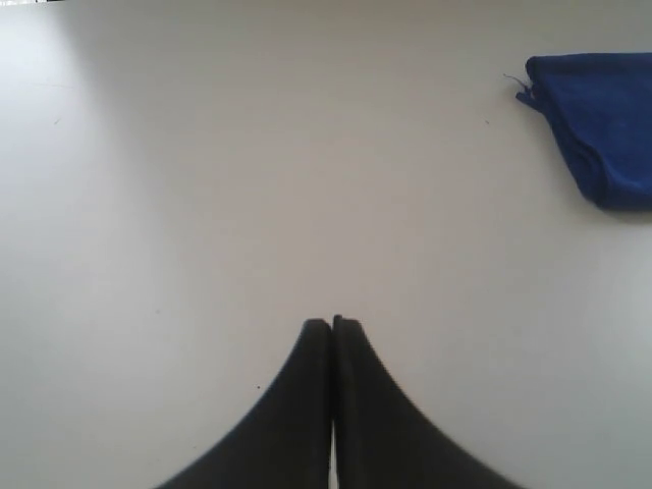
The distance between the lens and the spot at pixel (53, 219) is 12.3 in.
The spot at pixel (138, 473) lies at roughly 7.8 in from the camera.
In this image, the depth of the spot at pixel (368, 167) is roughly 13.3 in.
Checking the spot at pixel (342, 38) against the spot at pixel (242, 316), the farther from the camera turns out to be the spot at pixel (342, 38).
